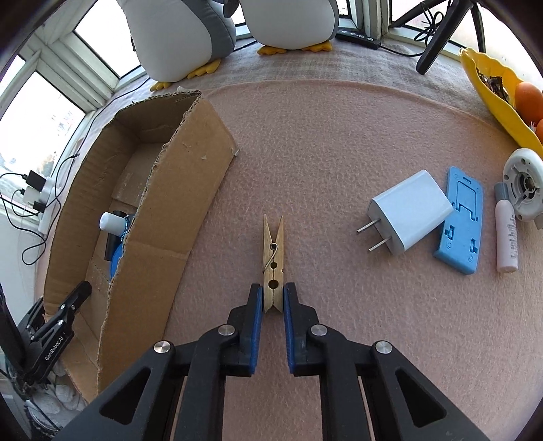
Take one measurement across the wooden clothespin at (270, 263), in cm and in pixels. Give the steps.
Real span: about 1.2 cm
Opposite edges: (262, 263), (283, 263)
Apparent span = 283 - 262 = 21 px
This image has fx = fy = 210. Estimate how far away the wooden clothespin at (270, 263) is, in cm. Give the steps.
Depth = focal length * real span / apparent span = 210 * 1.2 / 21 = 12.0 cm
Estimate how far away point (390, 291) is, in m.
0.110
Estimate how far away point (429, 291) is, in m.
0.102
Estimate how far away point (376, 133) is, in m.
0.138
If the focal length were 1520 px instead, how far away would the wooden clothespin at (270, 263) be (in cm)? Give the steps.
Depth = focal length * real span / apparent span = 1520 * 1.2 / 21 = 86.9 cm
